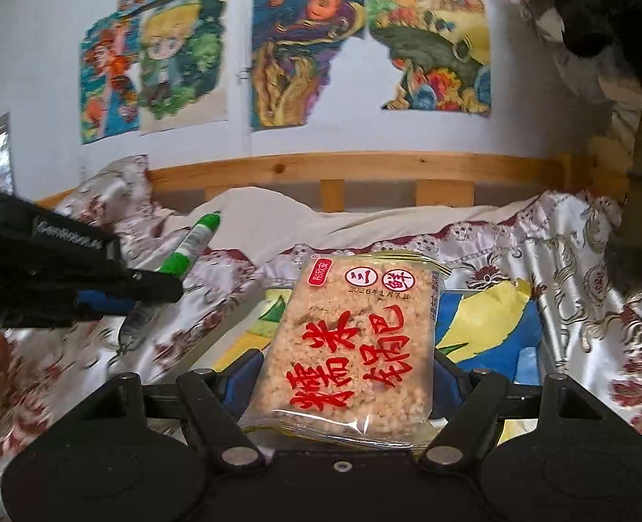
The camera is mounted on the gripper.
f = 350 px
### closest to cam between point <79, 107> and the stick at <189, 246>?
It's the stick at <189, 246>.

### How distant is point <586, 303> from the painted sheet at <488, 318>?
13.3 centimeters

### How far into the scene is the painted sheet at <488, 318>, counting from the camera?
The depth is 37.2 centimeters.

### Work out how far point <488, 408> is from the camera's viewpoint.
Around 6.8 centimeters.

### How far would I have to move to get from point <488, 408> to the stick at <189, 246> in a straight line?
Best guess: 20.8 centimeters.

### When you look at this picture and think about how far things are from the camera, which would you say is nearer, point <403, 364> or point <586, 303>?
Looks like point <403, 364>.

